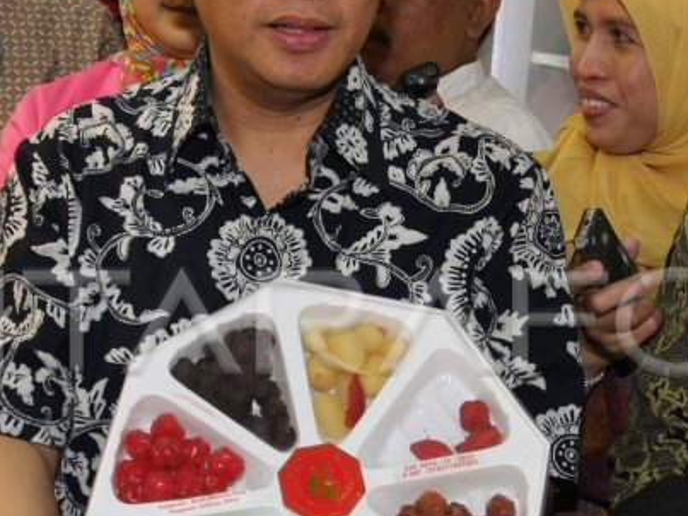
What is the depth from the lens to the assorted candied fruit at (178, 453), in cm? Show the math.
Edge pixels: (111, 477), (244, 464)
Actual span across the line of sight: about 11.8 cm
Span in pixels = sqrt((244 - 111)^2 + (477 - 464)^2) = 134 px
Focal length: about 1540 px
Depth = focal length * actual span / span in pixels = 1540 * 11.8 / 134 = 135.6 cm
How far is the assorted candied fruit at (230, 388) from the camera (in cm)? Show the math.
Edge pixels: (179, 355), (296, 439)
Actual span across the line of sight: about 13.2 cm
Span in pixels = sqrt((296 - 179)^2 + (439 - 355)^2) = 144 px
Depth = focal length * actual span / span in pixels = 1540 * 13.2 / 144 = 141.2 cm
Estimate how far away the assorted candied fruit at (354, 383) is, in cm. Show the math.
Edge pixels: (336, 322), (336, 440)
Actual span across the line of sight: about 10.9 cm
Span in pixels = 440 - 322 = 118 px
Depth = focal length * actual span / span in pixels = 1540 * 10.9 / 118 = 142.3 cm
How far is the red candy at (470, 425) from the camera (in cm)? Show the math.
Edge pixels: (410, 450), (492, 413)
Actual span across the line of sight: about 8.2 cm
Span in pixels = sqrt((492 - 410)^2 + (450 - 413)^2) = 90 px
Depth = focal length * actual span / span in pixels = 1540 * 8.2 / 90 = 140.3 cm
